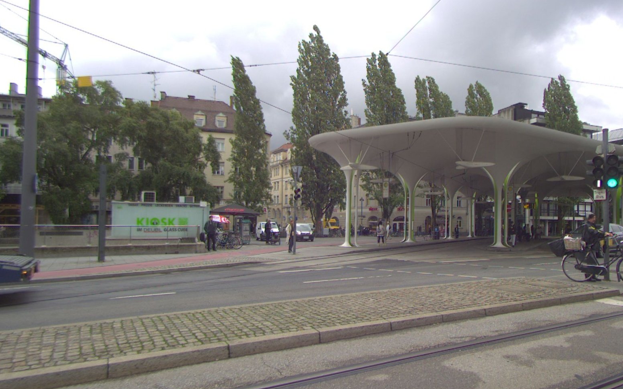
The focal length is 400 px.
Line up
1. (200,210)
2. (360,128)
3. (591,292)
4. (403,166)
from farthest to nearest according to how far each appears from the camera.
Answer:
1. (403,166)
2. (200,210)
3. (360,128)
4. (591,292)

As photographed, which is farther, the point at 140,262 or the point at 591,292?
the point at 140,262

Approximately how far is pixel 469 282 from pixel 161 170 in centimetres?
4296

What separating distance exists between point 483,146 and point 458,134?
1862 mm

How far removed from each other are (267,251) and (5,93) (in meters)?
55.5

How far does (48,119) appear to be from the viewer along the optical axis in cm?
4533

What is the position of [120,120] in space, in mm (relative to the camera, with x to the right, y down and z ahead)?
(-20493, -7659, 44609)

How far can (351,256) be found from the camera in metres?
16.8

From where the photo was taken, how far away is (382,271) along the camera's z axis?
37.5ft

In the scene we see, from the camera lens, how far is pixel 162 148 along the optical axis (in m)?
48.4

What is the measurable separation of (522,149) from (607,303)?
20.4m

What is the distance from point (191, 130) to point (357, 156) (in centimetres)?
2925

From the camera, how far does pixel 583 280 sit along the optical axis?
8.51 meters

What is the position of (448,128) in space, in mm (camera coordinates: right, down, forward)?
(8604, -4008, 24569)

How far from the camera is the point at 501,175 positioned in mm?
26702

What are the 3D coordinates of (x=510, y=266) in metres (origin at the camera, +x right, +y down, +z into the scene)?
(6.39, 2.23, 12.29)

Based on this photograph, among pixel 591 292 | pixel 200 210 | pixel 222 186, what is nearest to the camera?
pixel 591 292

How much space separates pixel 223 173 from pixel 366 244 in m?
41.4

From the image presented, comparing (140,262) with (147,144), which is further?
(147,144)

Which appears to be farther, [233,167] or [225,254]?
[233,167]

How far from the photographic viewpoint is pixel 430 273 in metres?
10.7

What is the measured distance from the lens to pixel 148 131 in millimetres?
47079

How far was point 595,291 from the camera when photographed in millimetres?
7603
